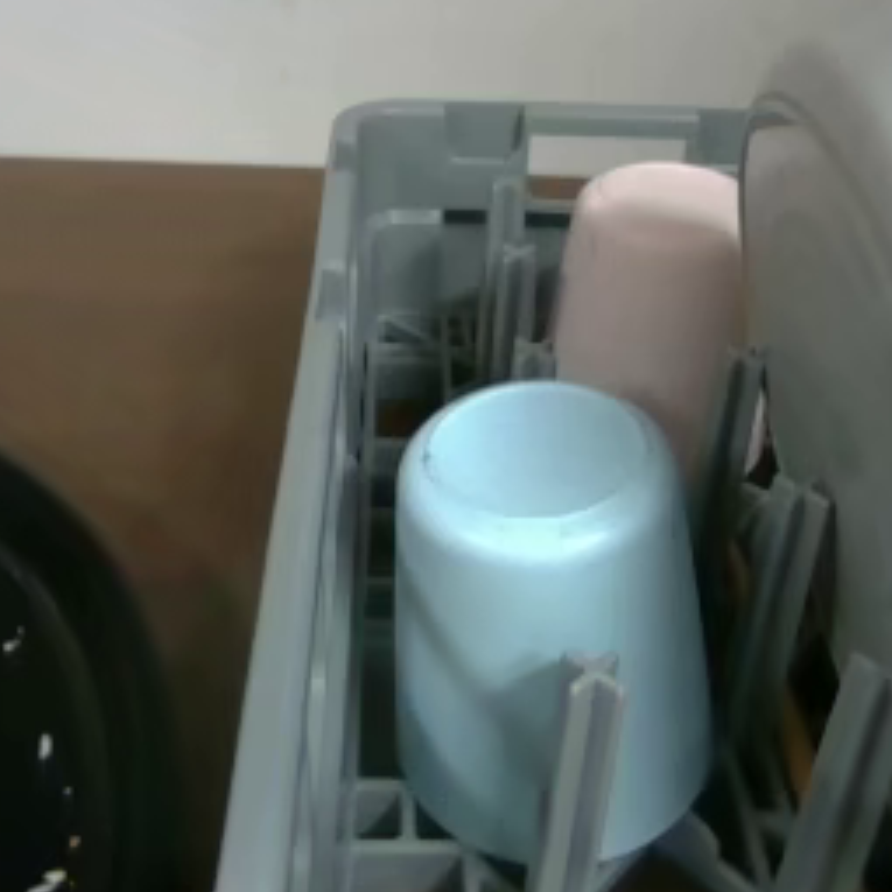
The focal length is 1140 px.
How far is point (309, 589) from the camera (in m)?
0.200
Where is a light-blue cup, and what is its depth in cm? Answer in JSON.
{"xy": [543, 575], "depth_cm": 20.9}
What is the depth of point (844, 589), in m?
0.233
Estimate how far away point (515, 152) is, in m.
0.431
